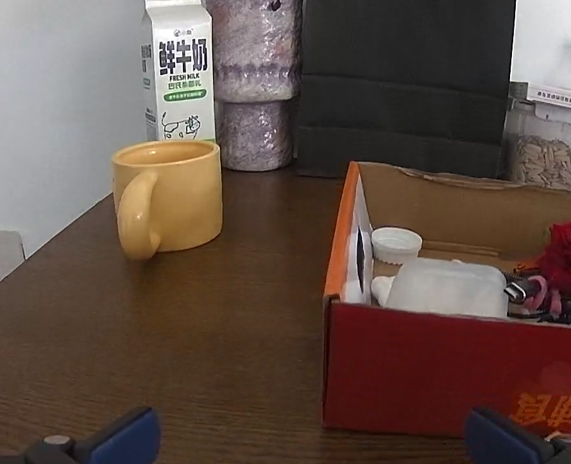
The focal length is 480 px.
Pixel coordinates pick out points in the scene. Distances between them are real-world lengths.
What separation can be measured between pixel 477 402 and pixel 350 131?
1.436 ft

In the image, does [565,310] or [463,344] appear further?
[565,310]

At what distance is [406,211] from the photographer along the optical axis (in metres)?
0.391

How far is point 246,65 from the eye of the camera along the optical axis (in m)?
0.552

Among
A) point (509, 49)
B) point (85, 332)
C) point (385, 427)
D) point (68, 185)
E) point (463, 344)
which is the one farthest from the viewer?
point (68, 185)

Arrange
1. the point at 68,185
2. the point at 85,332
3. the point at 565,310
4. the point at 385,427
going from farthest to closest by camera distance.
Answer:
the point at 68,185 > the point at 85,332 > the point at 565,310 > the point at 385,427

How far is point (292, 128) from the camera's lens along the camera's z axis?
2.051ft

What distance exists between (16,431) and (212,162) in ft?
0.848

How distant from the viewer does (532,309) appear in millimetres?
253

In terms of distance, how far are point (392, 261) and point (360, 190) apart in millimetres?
61

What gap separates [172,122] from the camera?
541mm

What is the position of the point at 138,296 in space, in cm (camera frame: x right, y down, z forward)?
(-10.4, 4.4, 32.7)

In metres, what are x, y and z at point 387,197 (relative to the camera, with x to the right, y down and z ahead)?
(0.083, -0.029, 0.390)

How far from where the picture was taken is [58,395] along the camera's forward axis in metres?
0.229

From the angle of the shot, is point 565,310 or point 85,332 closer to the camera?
point 565,310

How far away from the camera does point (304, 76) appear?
565mm

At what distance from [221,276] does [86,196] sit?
540 millimetres

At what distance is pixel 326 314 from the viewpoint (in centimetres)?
18.6

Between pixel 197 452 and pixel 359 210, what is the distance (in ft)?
0.639

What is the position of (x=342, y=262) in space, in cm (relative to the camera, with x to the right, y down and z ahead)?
(2.5, 1.3, 21.2)

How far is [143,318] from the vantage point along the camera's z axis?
0.982ft

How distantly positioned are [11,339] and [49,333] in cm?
2.7
